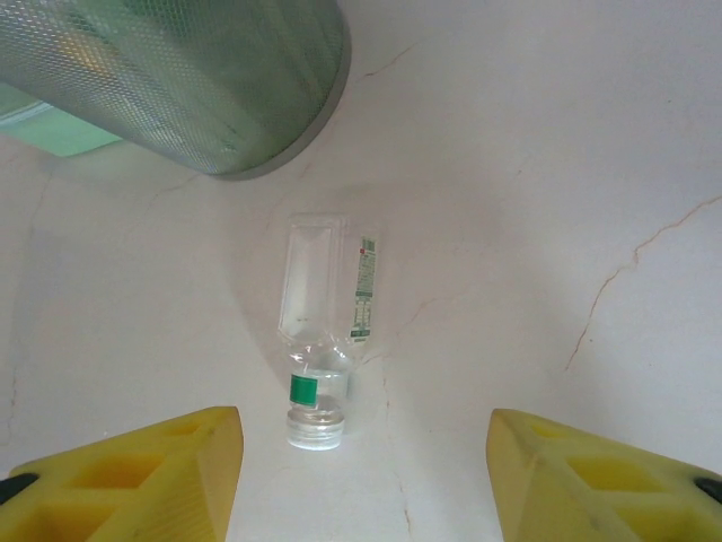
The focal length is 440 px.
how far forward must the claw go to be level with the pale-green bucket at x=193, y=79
242mm.
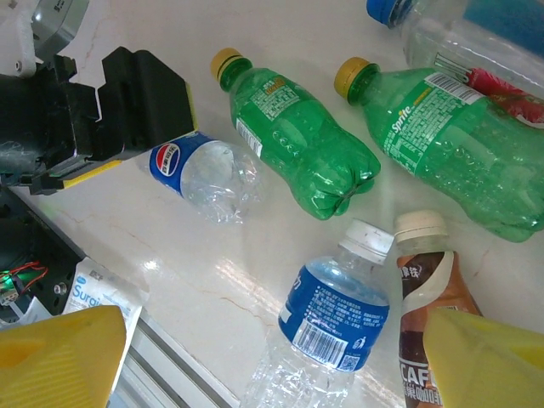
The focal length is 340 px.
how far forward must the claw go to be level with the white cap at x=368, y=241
112mm.
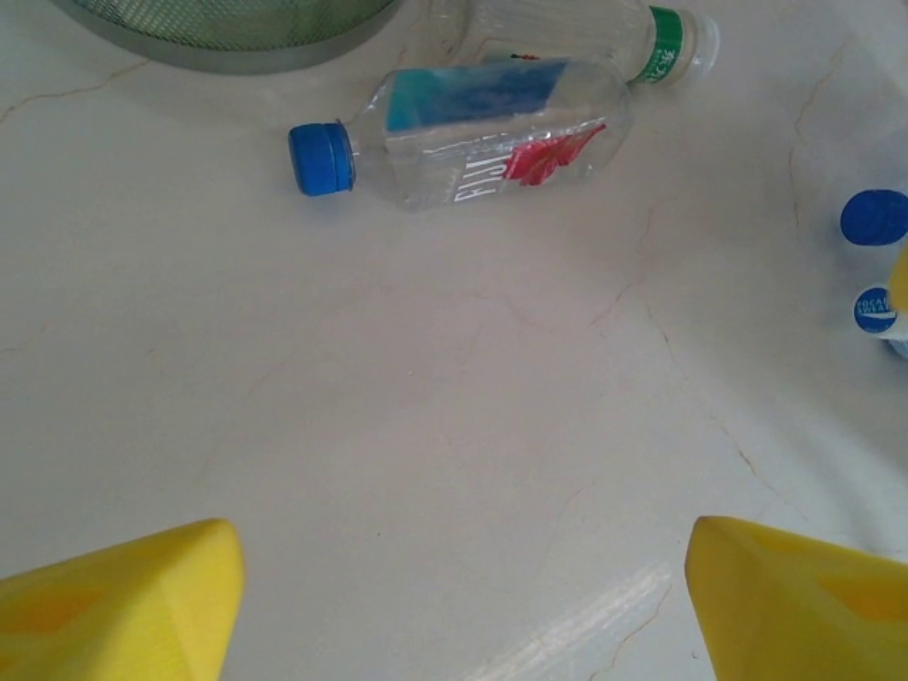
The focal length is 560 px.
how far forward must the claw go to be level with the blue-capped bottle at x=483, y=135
191mm.
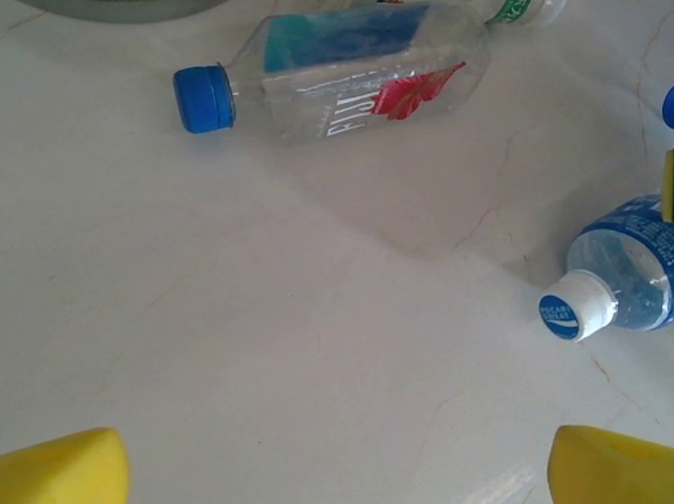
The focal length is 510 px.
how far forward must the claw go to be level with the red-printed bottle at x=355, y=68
193mm.
